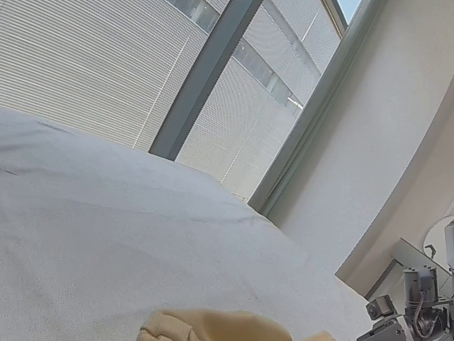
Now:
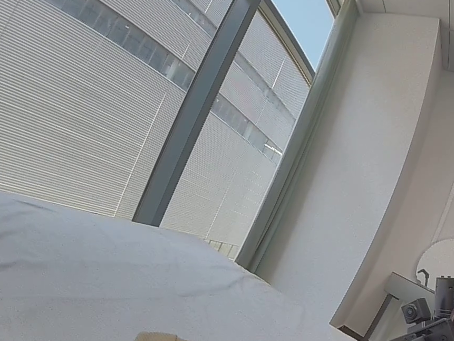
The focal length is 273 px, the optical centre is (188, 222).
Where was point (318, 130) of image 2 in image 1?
[345, 84]
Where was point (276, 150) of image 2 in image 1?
[297, 104]
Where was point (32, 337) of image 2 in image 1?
[47, 229]
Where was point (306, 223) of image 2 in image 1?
[321, 176]
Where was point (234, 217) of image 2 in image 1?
[250, 162]
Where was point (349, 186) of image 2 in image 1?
[370, 144]
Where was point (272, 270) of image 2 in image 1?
[282, 219]
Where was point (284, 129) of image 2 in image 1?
[308, 83]
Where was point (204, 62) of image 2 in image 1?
[230, 4]
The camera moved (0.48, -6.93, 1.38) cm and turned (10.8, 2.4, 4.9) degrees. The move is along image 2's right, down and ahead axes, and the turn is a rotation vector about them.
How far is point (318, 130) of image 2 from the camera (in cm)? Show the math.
Match in image 1: (345, 84)
Lens distortion: too large to triangulate
Depth by eye ≈ 206.9 cm
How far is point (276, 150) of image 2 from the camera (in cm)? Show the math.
Match in image 1: (297, 104)
Lens distortion: too large to triangulate
Depth by eye ≈ 211.2 cm
